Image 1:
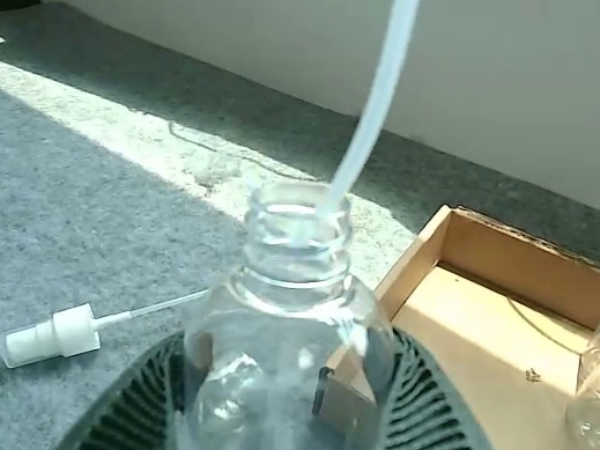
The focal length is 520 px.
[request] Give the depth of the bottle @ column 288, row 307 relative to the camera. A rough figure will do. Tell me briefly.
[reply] About 103 mm from the camera.
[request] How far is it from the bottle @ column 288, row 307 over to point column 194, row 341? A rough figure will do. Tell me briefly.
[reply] 22 mm
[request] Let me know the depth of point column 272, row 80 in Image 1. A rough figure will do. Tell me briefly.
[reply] Estimated at 527 mm.
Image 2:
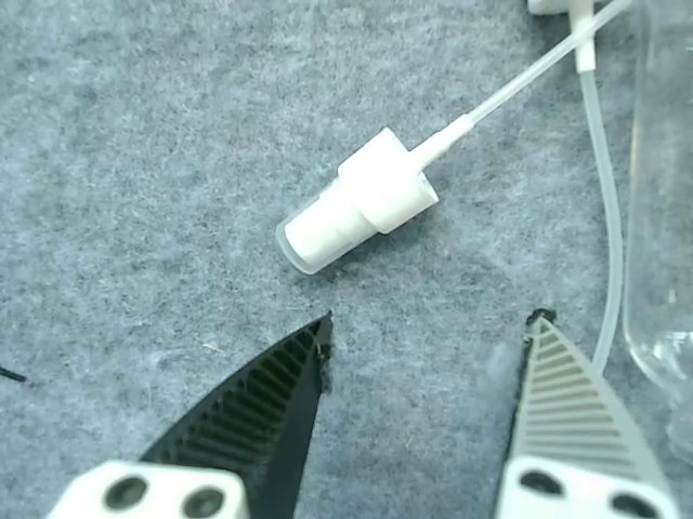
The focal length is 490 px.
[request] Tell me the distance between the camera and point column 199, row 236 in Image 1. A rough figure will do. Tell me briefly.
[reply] About 334 mm.
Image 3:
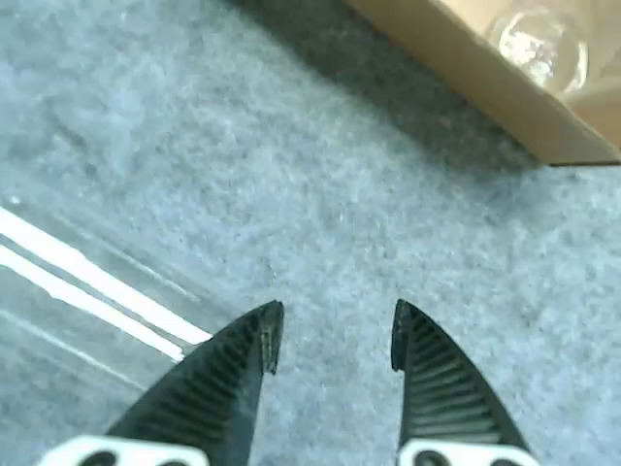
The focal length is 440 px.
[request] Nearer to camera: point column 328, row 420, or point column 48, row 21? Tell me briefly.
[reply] Point column 48, row 21, I think.
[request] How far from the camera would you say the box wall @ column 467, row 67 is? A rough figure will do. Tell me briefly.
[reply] Looks like 129 mm.
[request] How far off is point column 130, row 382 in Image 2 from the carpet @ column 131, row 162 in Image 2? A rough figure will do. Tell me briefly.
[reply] 69 mm or so.
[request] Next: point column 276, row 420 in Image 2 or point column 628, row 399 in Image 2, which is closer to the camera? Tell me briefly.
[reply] Point column 276, row 420 in Image 2.
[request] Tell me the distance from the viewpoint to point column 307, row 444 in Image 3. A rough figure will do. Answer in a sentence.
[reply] It's about 159 mm away.
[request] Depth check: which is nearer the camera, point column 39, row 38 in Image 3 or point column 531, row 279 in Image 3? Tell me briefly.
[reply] Point column 39, row 38 in Image 3, I think.
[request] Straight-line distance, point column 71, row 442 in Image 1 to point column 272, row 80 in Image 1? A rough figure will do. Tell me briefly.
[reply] Straight line: 481 mm.
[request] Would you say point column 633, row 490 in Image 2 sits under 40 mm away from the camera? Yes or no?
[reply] No
